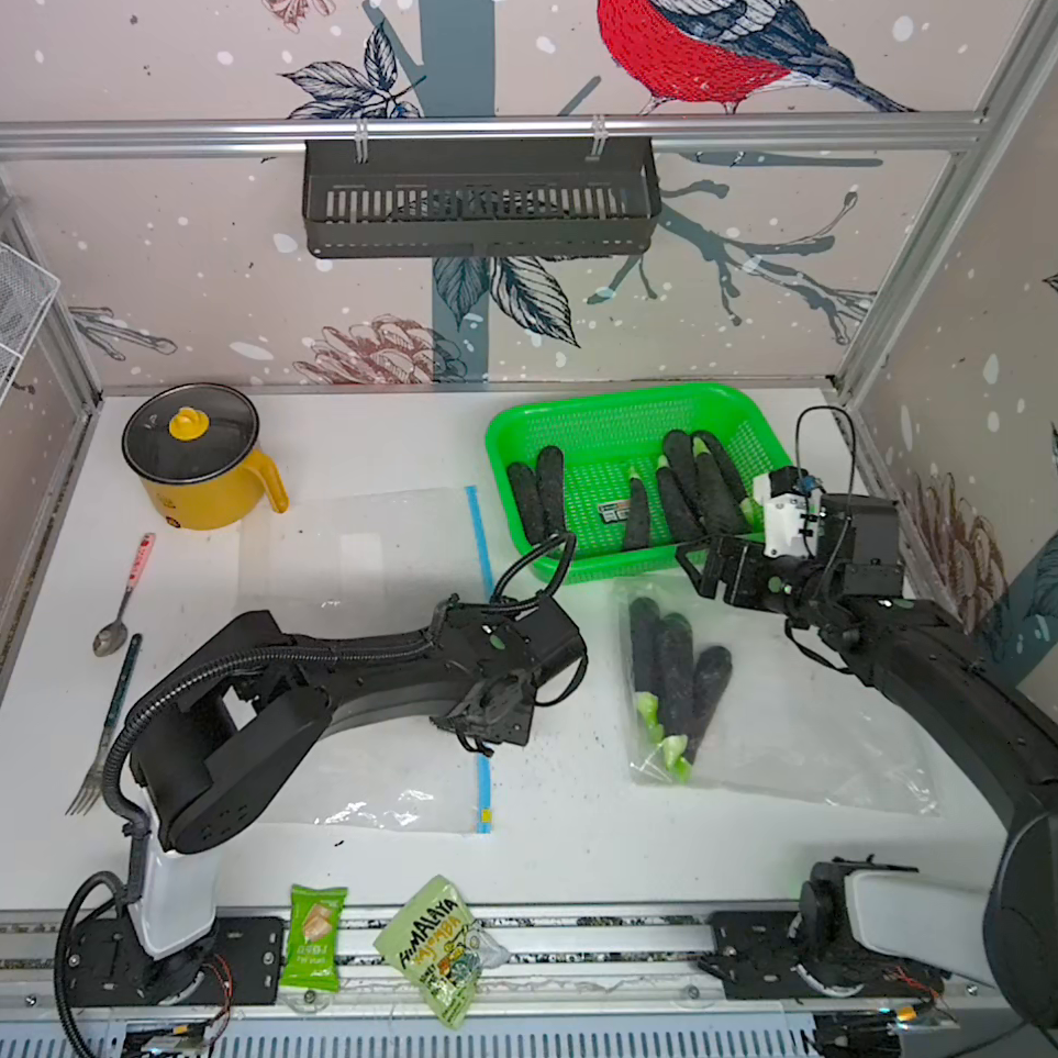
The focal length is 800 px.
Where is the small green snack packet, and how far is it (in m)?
(313, 960), 0.735 m
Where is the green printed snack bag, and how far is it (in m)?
(433, 935), 0.752 m
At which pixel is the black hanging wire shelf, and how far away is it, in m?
(422, 200), 1.083 m
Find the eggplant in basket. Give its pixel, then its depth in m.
(725, 501), 1.027 m
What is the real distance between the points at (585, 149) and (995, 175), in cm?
50.2
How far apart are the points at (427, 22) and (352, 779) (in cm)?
83.1
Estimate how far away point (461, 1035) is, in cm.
71.2
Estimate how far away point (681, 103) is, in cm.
95.4
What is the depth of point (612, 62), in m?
0.916
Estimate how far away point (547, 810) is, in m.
0.839
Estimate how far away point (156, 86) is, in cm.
92.2
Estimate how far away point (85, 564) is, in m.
1.045
